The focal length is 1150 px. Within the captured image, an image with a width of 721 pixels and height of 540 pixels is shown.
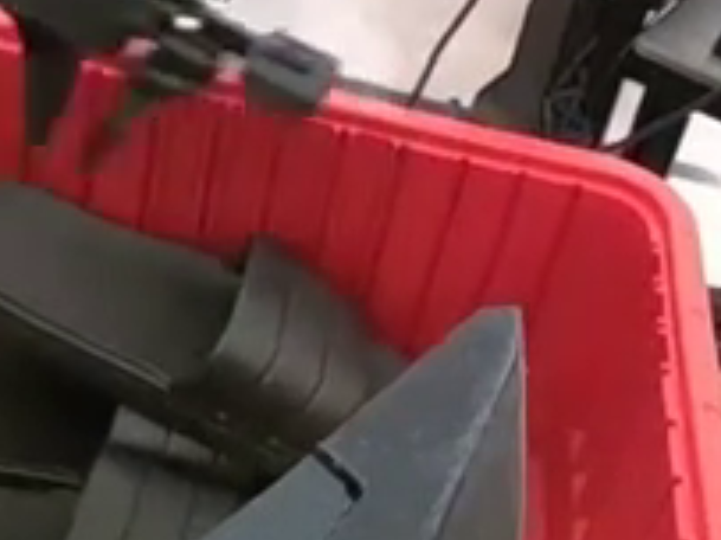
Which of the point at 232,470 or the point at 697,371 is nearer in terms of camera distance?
the point at 697,371

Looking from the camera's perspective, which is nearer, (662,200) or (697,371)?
(697,371)

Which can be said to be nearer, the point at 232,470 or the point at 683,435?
the point at 683,435

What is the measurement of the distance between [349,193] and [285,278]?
0.188ft

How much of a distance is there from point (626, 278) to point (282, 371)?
18.2cm

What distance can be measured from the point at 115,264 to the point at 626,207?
0.265 metres

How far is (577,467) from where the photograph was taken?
629mm

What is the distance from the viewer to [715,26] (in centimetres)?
113.9

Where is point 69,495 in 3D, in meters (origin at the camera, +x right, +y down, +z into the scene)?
(-0.137, 0.107, 0.606)

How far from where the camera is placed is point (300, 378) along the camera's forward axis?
22.89 inches

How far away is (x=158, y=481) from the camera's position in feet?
1.929

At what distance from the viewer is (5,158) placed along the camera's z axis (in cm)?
63.5

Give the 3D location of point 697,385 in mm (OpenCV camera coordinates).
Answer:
(147, 51, 492)

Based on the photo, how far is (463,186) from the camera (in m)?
0.621

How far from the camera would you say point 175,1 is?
0.465m

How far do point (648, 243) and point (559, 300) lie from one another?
0.264 ft

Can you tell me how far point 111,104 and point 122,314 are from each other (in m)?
0.102

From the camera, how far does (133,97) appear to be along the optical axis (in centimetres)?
53.1

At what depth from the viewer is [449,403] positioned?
0.084m

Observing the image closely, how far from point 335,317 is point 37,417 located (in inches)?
6.14

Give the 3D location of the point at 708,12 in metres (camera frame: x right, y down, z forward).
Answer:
(0.366, -0.270, 1.156)
